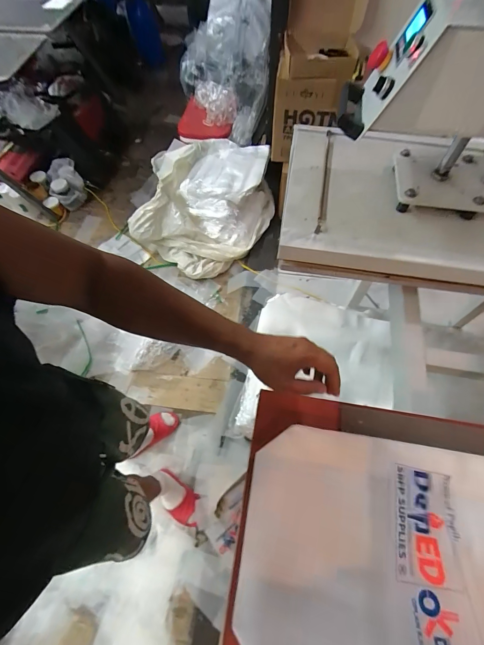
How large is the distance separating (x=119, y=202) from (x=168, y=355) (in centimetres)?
122.1

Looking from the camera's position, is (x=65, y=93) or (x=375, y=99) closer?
(x=375, y=99)

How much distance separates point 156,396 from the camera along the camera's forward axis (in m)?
1.459

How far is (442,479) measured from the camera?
0.438m

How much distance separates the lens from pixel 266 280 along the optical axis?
163.9cm

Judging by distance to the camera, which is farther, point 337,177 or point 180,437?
point 180,437

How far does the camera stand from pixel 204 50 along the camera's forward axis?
6.149ft

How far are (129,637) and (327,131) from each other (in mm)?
1702

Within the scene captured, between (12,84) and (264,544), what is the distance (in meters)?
2.804

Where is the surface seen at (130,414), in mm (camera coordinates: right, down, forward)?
(-304, 251, 832)

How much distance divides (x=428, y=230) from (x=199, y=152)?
1.694 metres

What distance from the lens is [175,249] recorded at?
1744mm

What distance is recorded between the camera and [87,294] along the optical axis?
0.381 m

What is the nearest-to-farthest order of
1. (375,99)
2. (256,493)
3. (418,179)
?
(256,493)
(375,99)
(418,179)

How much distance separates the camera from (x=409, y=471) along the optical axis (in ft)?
1.400

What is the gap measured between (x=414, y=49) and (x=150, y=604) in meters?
1.676

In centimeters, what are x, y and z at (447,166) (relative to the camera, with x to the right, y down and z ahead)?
(41.4, -31.5, 61.3)

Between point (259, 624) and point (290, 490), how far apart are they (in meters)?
0.152

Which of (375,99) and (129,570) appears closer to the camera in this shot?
(375,99)

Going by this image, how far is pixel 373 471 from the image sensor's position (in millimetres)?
429

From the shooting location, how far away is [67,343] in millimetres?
1605

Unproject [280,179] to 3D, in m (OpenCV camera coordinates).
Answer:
(0.208, -0.777, 1.656)

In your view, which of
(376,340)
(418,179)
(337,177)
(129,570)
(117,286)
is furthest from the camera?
(129,570)
